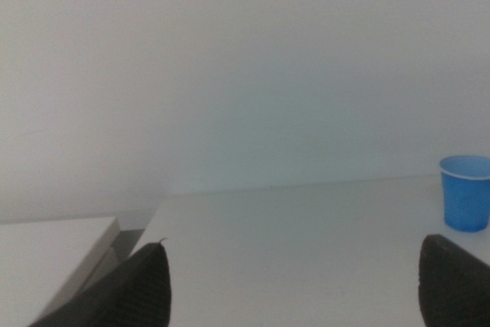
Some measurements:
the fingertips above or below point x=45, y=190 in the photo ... below
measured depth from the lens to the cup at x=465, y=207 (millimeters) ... 481
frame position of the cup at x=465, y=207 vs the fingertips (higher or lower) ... higher
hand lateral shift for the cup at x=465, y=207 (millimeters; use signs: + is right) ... 212
